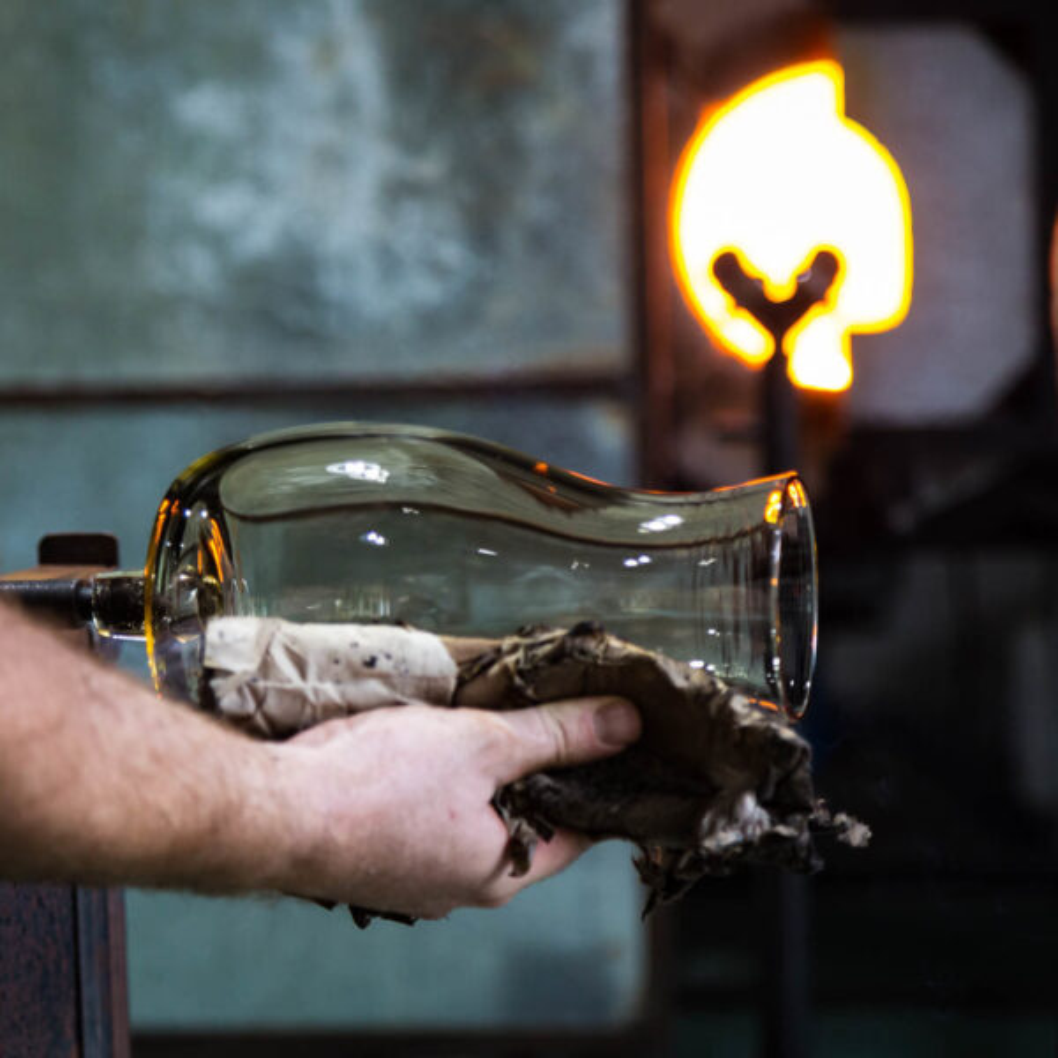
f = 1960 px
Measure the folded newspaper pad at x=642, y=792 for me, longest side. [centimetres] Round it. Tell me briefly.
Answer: Roughly 28 centimeters at its longest.
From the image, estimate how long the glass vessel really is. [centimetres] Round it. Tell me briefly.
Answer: 29 centimeters end to end.
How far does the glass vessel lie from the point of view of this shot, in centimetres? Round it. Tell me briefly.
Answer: Close to 86 centimeters.
